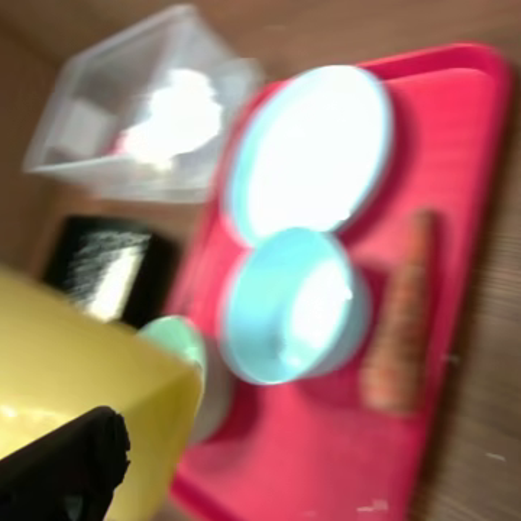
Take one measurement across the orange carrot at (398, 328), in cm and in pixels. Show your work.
True size ≈ 13.2 cm
Edges: (387, 411), (413, 218)
Size in the image = sqrt((413 - 387)^2 + (411 - 218)^2) = 195 px
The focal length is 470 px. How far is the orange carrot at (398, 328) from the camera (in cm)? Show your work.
Depth = focal length * true size / size in the image = 470 * 13.2 / 195 = 31.8 cm
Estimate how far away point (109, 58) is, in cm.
64.7
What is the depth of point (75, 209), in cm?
78.0
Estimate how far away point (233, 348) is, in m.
0.361
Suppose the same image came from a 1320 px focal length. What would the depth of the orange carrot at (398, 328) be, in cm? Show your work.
Depth = focal length * true size / size in the image = 1320 * 13.2 / 195 = 89.4 cm
